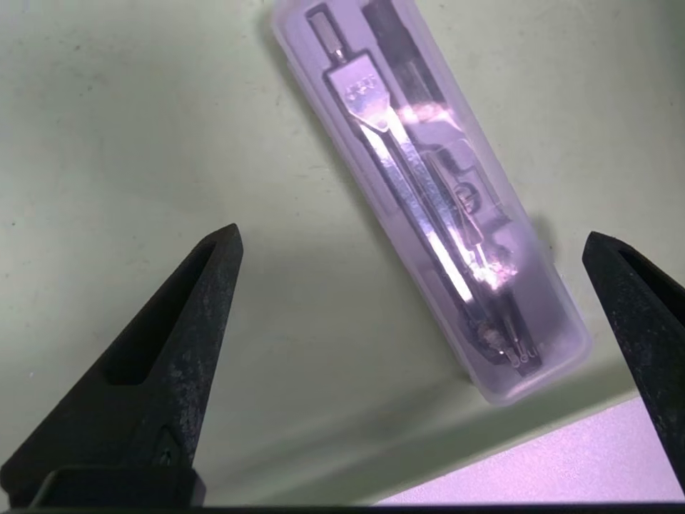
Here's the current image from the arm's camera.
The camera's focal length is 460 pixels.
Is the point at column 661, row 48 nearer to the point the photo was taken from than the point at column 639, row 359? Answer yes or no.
No
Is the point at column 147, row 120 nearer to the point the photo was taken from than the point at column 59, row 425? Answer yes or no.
No
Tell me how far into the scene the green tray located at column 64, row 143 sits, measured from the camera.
135 millimetres
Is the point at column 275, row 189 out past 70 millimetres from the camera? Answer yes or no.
Yes
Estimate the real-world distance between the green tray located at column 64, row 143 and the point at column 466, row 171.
112 millimetres
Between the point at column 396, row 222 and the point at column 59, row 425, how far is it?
87 millimetres
